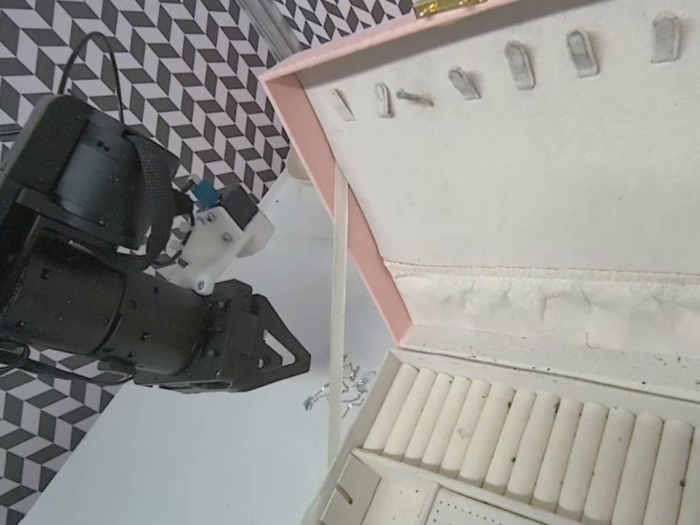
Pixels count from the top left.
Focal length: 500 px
Question: What is the depth value of the surface at (405,293) in centimeters?
Answer: Estimated at 32.1 cm.

Question: For this image, determine the depth of the surface at (685,141). (in centimeters)
Answer: 17.3 cm, roughly.

Question: farther from camera: the surface at (279,429) than the surface at (158,54)? Answer yes or no.
Answer: No

Question: distance from camera to the surface at (613,204) in centimeters?
Answer: That's 20.7 cm.

